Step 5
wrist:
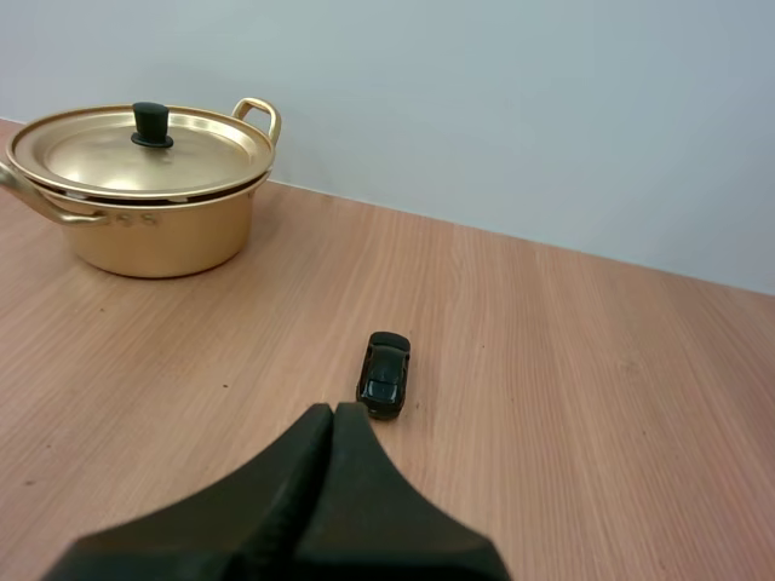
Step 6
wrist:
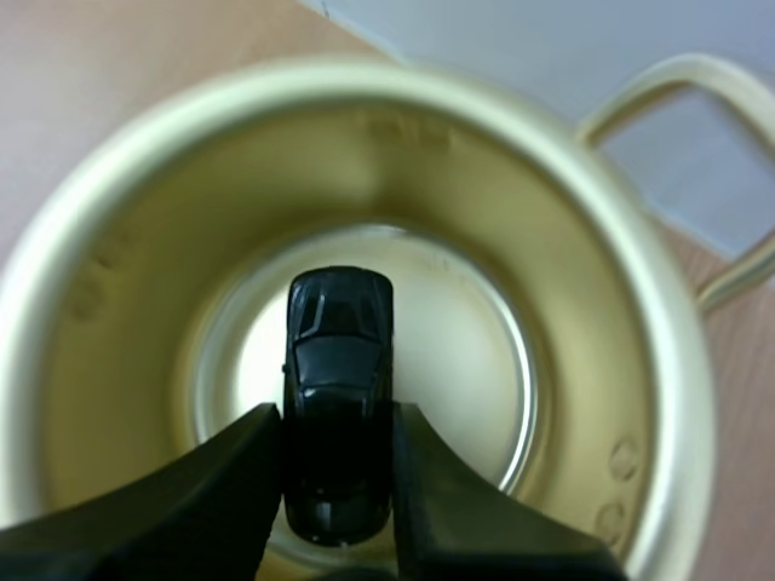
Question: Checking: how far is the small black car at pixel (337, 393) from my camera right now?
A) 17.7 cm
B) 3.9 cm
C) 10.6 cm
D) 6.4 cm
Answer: C)

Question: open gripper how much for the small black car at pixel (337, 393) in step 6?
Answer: 2.5 cm

